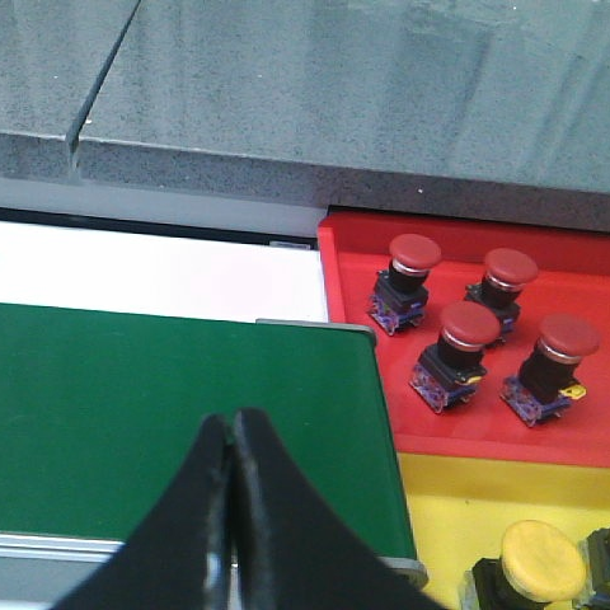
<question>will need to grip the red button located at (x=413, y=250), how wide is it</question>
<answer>1.4 inches or so.</answer>
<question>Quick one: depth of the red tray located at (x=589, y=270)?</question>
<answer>Approximately 22.8 inches.</answer>
